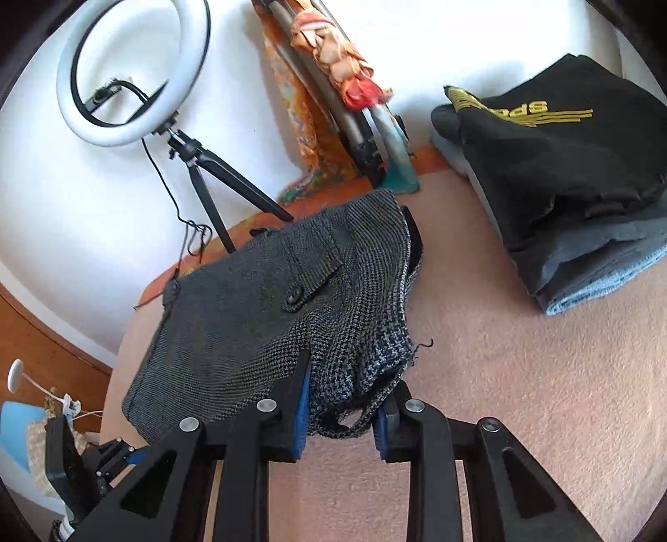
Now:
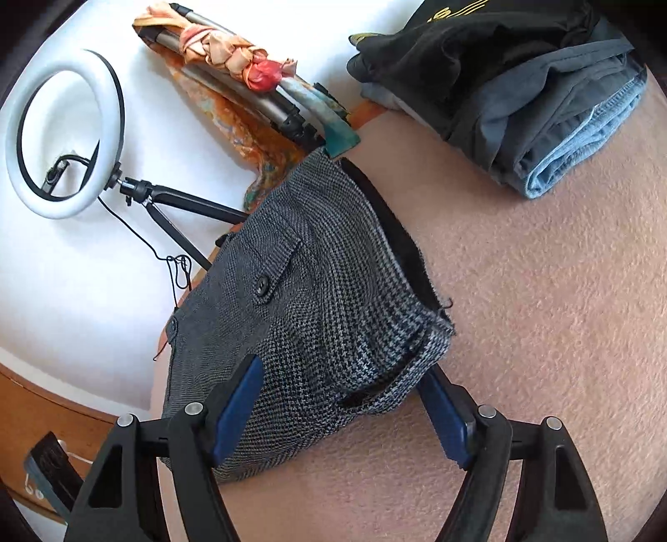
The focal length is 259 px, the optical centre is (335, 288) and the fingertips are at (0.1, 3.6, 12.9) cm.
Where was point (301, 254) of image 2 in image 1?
[339, 277]
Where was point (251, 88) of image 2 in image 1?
[344, 101]
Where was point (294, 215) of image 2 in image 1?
[343, 238]
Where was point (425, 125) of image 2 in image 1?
[491, 218]
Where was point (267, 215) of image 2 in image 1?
[317, 229]
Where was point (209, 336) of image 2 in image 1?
[218, 318]
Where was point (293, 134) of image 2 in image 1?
[362, 159]
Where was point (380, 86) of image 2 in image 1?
[460, 152]
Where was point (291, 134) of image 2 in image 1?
[360, 158]
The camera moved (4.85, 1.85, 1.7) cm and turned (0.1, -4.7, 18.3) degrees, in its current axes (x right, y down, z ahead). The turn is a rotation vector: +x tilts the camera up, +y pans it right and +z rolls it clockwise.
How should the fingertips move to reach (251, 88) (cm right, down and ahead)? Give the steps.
Match in image 1: (344, 101)
Lens distortion: too large to triangulate
Depth ≈ 17.9 cm
Right of the camera ≈ -8.0 cm
Down from the camera ≈ -18.9 cm
Offset = (right, down, depth) − fingertips = (-8.0, -18.9, 17.9) − (0.1, 3.6, 12.9) = (-8.1, -22.5, 5.0) cm
Between the fingers? no
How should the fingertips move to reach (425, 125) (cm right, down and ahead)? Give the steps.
Match in image 1: (491, 218)
Lens distortion: too large to triangulate
Depth ≈ 17.1 cm
Right of the camera ≈ 7.3 cm
Down from the camera ≈ -13.3 cm
Offset = (right, down, depth) − fingertips = (7.3, -13.3, 17.1) − (0.1, 3.6, 12.9) = (7.2, -16.9, 4.2) cm
Between the fingers? no
